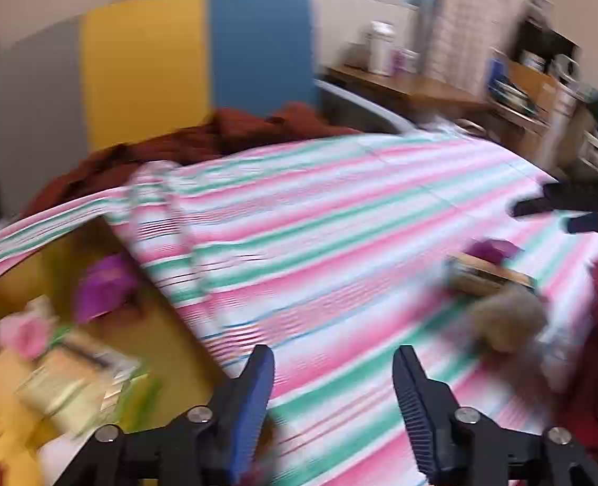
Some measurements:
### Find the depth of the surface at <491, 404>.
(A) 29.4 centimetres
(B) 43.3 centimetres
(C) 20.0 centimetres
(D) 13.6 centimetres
C

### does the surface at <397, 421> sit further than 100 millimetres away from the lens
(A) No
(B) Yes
B

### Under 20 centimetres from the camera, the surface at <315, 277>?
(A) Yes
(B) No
B

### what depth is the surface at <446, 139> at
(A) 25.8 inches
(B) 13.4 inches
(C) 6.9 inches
A

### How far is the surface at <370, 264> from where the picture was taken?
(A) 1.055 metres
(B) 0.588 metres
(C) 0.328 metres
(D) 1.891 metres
C

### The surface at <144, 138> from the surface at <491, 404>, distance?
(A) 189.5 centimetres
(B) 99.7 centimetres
B

